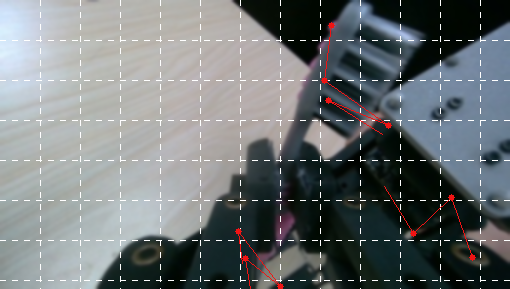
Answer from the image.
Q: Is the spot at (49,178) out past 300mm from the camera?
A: No
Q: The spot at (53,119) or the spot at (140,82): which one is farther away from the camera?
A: The spot at (140,82)
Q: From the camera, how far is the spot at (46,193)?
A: 181mm
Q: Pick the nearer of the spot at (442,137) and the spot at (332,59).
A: The spot at (332,59)
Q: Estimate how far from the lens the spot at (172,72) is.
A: 309mm
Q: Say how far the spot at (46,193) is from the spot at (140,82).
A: 140mm
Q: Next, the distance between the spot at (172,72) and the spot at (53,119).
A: 135mm
